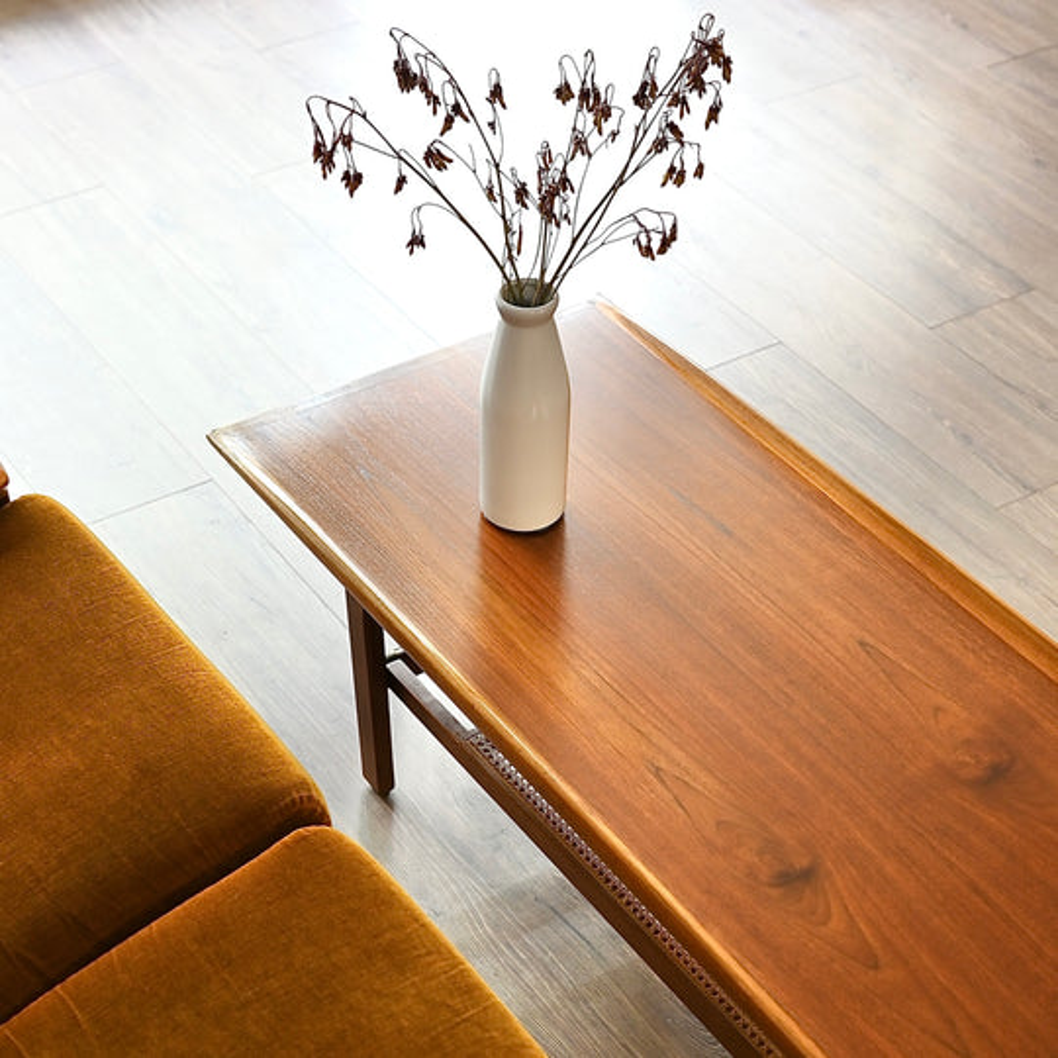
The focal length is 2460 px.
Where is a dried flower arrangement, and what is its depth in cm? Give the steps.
Pixel: (553, 169)
Edge pixels: (322, 169), (698, 149)
Size in pixels = √((698 − 322)² + (169 − 149)²) = 377 px
Physical size ≈ 42.0 cm
Distance = focal length × physical size ÷ size in pixels = 2460 × 42.0 ÷ 377 = 274.1 cm
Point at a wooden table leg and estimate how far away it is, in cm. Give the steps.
Pixel: (371, 696)
Edge pixels: (347, 592), (383, 796)
Size in pixels = √((383 − 347)² + (796 − 592)²) = 207 px
Physical size ≈ 24.9 cm
Distance = focal length × physical size ÷ size in pixels = 2460 × 24.9 ÷ 207 = 295.9 cm
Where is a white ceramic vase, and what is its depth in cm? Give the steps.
Pixel: (524, 420)
Edge pixels: (522, 531), (528, 308)
Size in pixels = √((528 − 522)² + (531 − 308)²) = 223 px
Physical size ≈ 23.8 cm
Distance = focal length × physical size ÷ size in pixels = 2460 × 23.8 ÷ 223 = 262.5 cm
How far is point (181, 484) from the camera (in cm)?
354.5
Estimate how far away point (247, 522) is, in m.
3.487
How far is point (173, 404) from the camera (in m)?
3.681
